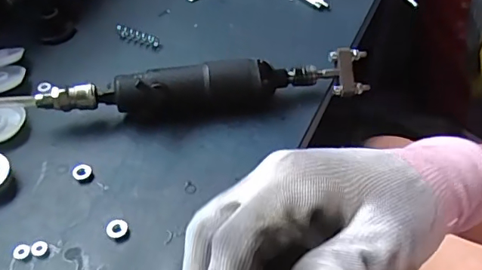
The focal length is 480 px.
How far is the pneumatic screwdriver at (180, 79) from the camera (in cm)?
43.1
